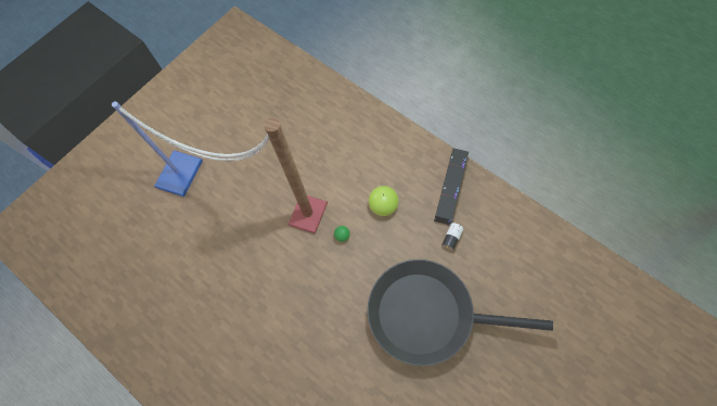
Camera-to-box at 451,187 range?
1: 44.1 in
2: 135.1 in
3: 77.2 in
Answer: 1
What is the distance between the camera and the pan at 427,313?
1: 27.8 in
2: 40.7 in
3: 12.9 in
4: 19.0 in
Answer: 2
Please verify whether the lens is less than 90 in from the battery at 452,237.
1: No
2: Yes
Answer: 2
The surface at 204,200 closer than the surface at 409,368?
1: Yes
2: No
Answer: 2
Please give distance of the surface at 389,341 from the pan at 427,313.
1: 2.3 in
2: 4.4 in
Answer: 2
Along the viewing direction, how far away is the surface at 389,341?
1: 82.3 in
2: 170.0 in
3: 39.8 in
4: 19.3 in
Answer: 3
